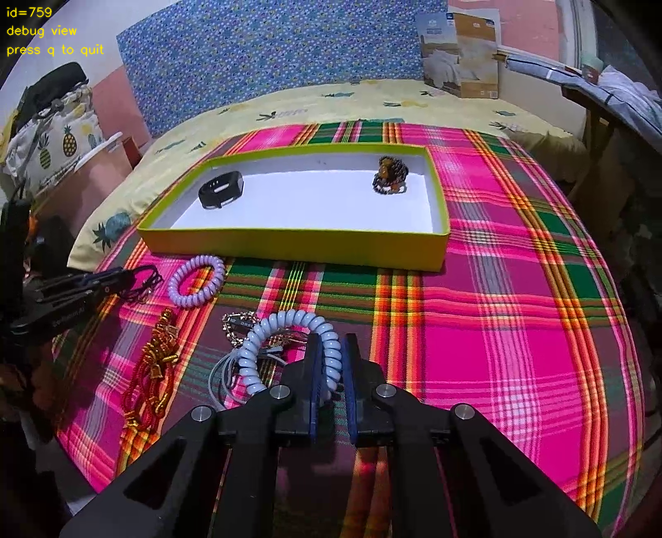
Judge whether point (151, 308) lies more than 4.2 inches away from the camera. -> yes
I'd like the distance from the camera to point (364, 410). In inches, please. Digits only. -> 2.8
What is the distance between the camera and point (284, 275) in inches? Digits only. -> 7.1
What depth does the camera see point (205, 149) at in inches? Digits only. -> 25.8
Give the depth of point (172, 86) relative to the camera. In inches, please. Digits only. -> 36.1
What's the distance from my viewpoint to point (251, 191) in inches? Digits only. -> 10.4
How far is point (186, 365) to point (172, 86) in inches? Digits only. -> 62.3
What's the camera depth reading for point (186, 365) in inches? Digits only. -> 5.5
